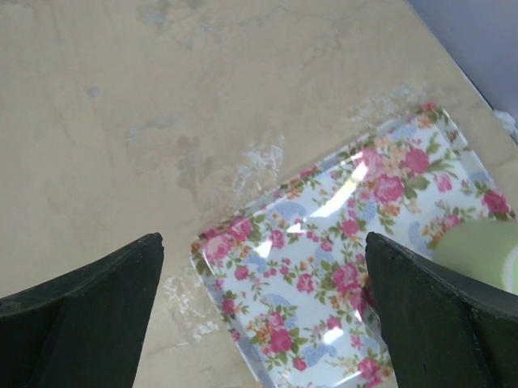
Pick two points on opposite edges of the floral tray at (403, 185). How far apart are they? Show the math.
Actual size: about 29.8 cm
Edges: (235, 342), (493, 185)
Size in pixels = sqrt((493 - 235)^2 + (342 - 185)^2) = 302 px
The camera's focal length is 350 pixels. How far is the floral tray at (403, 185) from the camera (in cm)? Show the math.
Depth = focal length * actual size / size in pixels = 350 * 29.8 / 302 = 34.5 cm
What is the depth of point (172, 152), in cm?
38.7
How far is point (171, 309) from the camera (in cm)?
37.8
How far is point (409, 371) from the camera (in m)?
0.103
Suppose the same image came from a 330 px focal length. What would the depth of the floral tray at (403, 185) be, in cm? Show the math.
Depth = focal length * actual size / size in pixels = 330 * 29.8 / 302 = 32.6 cm
